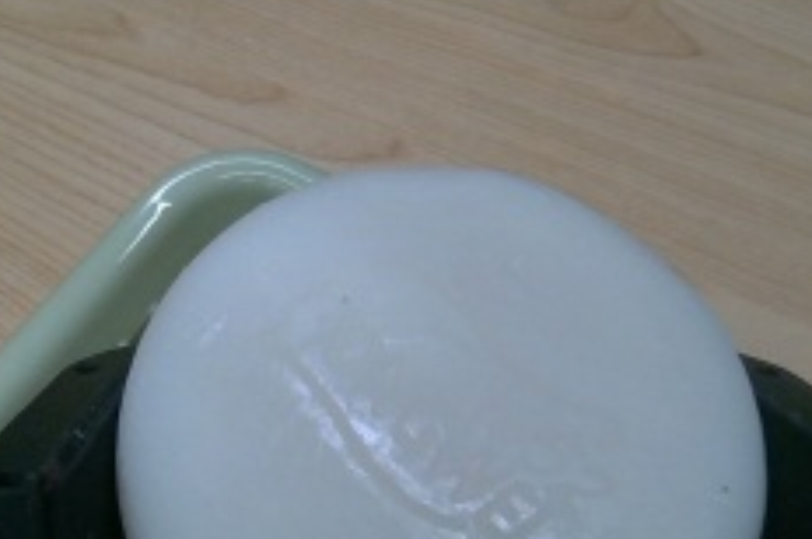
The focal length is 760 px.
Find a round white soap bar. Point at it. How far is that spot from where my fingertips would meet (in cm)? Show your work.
Where the fingertips would meet: pixel (412, 411), depth ≈ 11.2 cm
Round white soap bar: pixel (442, 467), depth ≈ 6.9 cm
Ahead = object depth − fingertip depth = 6.9 − 11.2 = -4.3 cm
Right of the fingertips ≈ -0.1 cm
Down from the fingertips ≈ 0.3 cm
Total distance = √(ahead² + right² + down²) = √((-4.3)² + (-0.1)² + 0.3²) = 4.3 cm
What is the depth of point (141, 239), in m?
0.127
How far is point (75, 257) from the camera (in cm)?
16.6
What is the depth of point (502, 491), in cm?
6.8
